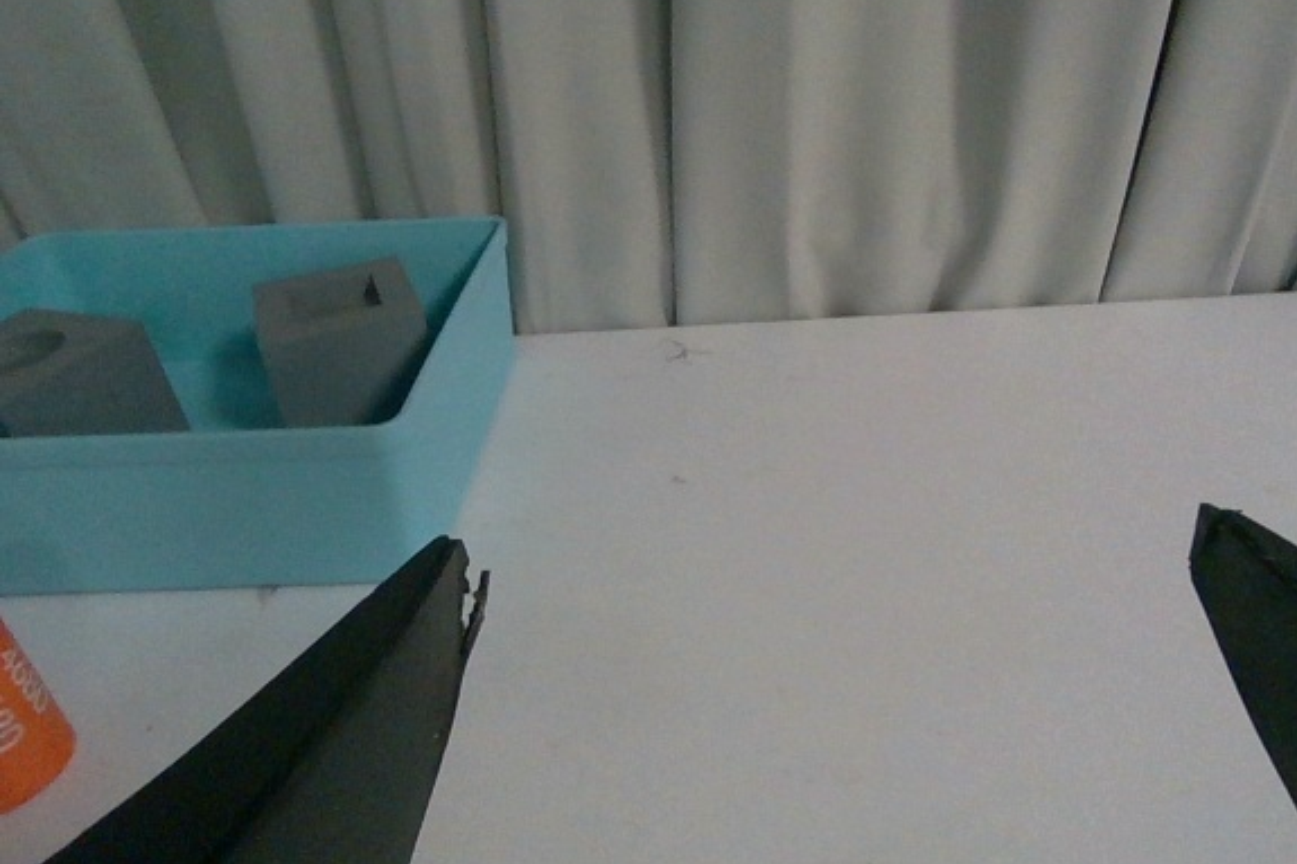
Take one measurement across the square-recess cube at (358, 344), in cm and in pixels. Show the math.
Actual size ≈ 8.7 cm
Endpoints: (267, 363), (426, 330)
Size in the image = √((426 - 267)² + (363 - 330)²) = 162 px
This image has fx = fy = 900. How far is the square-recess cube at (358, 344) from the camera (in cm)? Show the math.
Depth = focal length · actual size / size in the image = 900 · 8.7 / 162 = 48.3 cm
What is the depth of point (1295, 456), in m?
0.522
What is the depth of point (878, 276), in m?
0.661
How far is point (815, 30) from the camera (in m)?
0.540
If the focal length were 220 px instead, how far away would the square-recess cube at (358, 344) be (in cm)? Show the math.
Depth = focal length · actual size / size in the image = 220 · 8.7 / 162 = 11.8 cm
